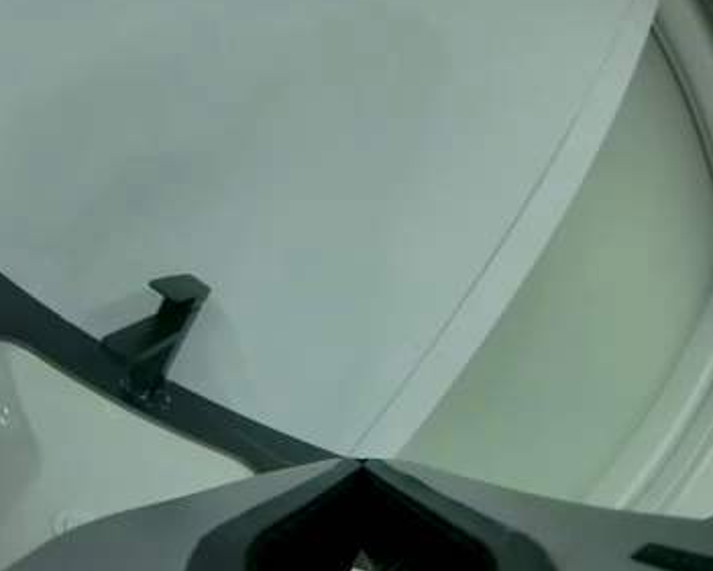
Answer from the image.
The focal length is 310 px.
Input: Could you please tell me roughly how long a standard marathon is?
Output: A standard marathon is about 42.2 kilometres long.
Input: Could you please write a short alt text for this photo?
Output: A gripper's view of a bathroom, with a dark fixture standing on a dark counter beside a white basin.
Input: Which one is more distant from the lens: the black faucet @ 161,333 or the surface at 610,492? Reply in plain English.
Output: Farther: the surface at 610,492
Input: So how far away from us is the surface at 465,149 in this picture? Reply in plain English.
Output: It's roughly 471 mm from the lens.
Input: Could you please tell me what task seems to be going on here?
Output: Possibly moving around a bathroom sink
Input: Give an estimate of the distance between the black faucet @ 161,333 and the surface at 102,319. Reply in plain English.
Output: I get 159 mm.
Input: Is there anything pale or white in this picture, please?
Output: Yes, there are large pale surfaces in the picture.
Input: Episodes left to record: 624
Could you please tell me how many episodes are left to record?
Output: 624 episodes
